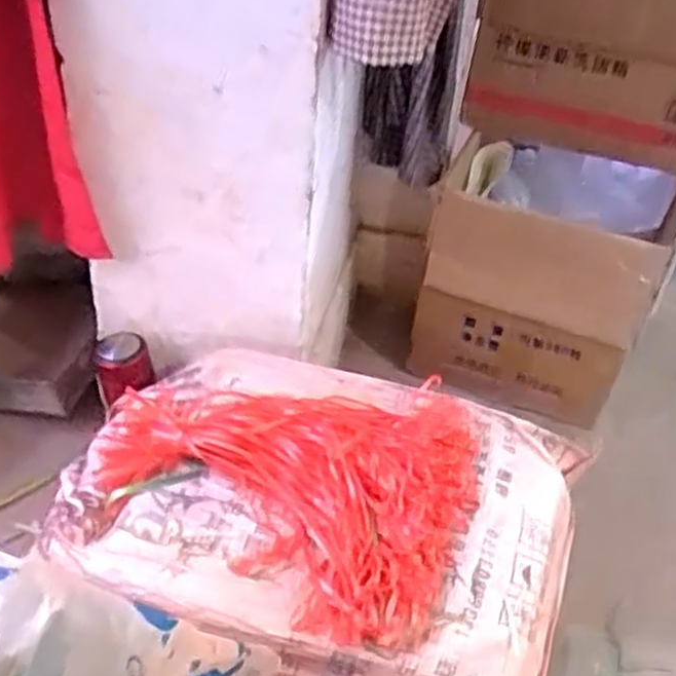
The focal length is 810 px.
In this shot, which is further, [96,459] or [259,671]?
[96,459]

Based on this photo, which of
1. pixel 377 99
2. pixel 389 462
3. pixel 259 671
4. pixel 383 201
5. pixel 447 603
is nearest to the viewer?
pixel 259 671

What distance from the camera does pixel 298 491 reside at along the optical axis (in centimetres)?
77.2

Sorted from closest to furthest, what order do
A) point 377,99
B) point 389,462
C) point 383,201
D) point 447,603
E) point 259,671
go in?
point 259,671
point 447,603
point 389,462
point 377,99
point 383,201

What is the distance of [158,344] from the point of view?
103.2 cm

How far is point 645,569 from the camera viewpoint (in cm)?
101.0

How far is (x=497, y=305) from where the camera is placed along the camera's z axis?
1126mm

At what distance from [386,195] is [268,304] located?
34.6 cm

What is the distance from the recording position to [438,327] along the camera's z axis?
1220mm

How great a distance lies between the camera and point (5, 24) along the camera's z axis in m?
0.768

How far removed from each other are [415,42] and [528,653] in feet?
1.833

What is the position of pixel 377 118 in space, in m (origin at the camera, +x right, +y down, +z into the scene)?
(0.054, -0.292, 1.097)

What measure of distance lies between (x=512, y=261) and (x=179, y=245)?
1.423 feet

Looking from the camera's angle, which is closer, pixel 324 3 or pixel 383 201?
pixel 324 3

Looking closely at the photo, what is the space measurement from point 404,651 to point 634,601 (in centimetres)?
45.8

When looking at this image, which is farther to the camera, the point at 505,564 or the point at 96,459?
the point at 96,459

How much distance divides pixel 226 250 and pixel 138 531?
0.324m

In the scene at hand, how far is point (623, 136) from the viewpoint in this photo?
45.76 inches

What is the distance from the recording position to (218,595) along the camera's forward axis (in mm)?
710

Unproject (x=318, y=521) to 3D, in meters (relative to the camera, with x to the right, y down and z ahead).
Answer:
(-0.018, 0.172, 0.755)

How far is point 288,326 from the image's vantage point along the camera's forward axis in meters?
0.988

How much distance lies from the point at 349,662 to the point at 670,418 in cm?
77.6

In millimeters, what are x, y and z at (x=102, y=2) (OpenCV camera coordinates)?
(-205, -292, 741)
